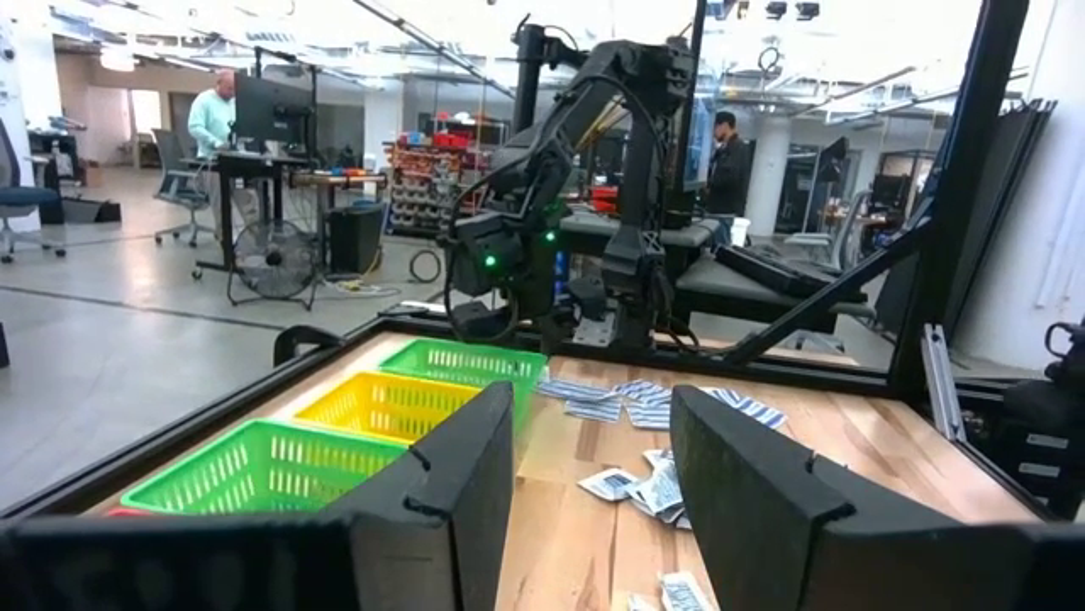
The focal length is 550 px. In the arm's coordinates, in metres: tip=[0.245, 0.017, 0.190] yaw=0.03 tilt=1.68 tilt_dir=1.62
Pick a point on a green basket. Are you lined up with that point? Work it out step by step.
Green basket: pixel (273, 467)
Going straight down, the gripper lands: below the picture
Error right in the picture: about -0.189 m
Error up in the picture: about 0.243 m
Picture right, in the arm's axes = (cos(yaw), sin(yaw)) = (cos(0.03), sin(0.03)) = (1.000, 0.030)
Picture up, in the arm's axes = (-sin(yaw), cos(yaw)) = (-0.030, 1.000)
Move = error right * picture right + error up * picture up = -0.189 * (1.000, 0.030) + 0.243 * (-0.030, 1.000) = (-0.196, 0.237) m
Target = tip + move = (0.245, 0.017) + (-0.196, 0.237) = (0.049, 0.254) m
Distance to move = sqrt((-0.196)^2 + 0.237^2) = 0.308 m
Lined up (within 0.02 m)? 0.308 >= 0.02, so no
